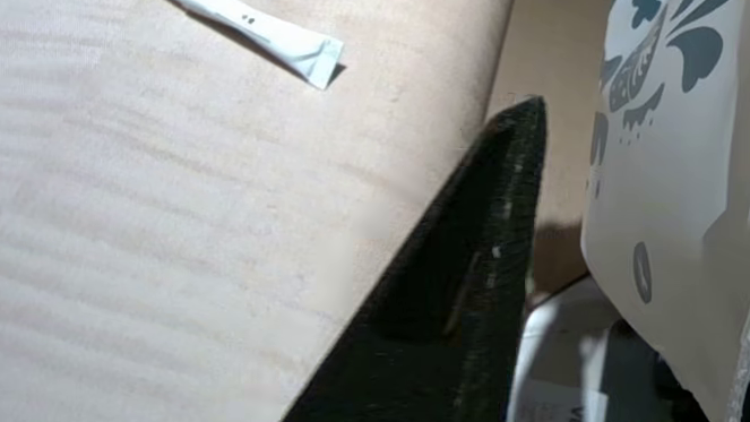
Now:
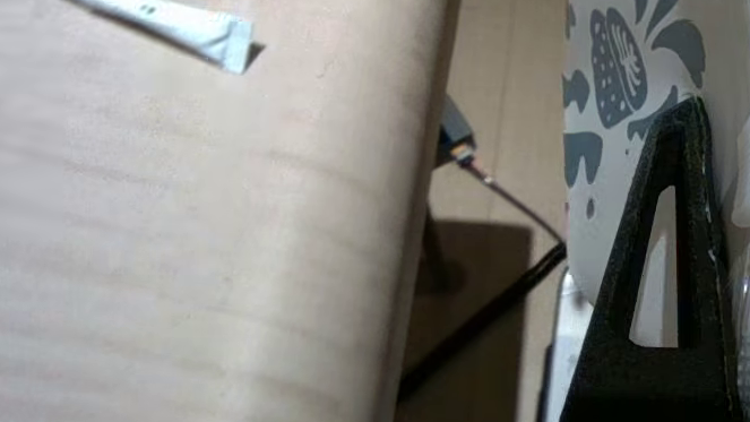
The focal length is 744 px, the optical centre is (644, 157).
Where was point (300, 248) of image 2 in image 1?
[367, 256]
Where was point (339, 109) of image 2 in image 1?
[410, 132]
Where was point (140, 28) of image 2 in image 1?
[236, 36]
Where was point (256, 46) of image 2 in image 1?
[339, 66]
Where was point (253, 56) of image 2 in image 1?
[336, 74]
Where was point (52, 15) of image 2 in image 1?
[152, 12]
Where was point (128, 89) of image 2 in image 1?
[218, 90]
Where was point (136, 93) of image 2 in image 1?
[225, 94]
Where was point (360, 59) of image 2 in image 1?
[430, 89]
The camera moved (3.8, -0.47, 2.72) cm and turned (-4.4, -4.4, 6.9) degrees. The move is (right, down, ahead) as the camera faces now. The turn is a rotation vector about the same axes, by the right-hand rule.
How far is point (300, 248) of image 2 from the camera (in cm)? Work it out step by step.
Same point in image 1: (367, 256)
Lens distortion: small
Without the rotation = (367, 256) rotated by (4.4, 4.4, -6.9) degrees = (442, 225)
Parallax in x = 442 - 300 = 142 px
Pixels from centre = 442 - 644 = -202 px
Depth = (focal length * move right - pixels from centre * move ahead) / parallax = (744 * 3.8 - (-202) * 2.72) / 142 = (2827.2 - (-549.44)) / 142 = 3376.64 / 142 = 23.8 cm
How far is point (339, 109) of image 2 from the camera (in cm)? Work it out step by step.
Same point in image 1: (410, 132)
Lens distortion: small
Without the rotation = (410, 132) rotated by (4.4, 4.4, -6.9) degrees = (466, 100)
Parallax in x = 466 - 339 = 127 px
Pixels from centre = 466 - 644 = -178 px
Depth = (focal length * move right - pixels from centre * move ahead) / parallax = (744 * 3.8 - (-178) * 2.72) / 127 = (2827.2 - (-484.16)) / 127 = 3311.36 / 127 = 26.1 cm
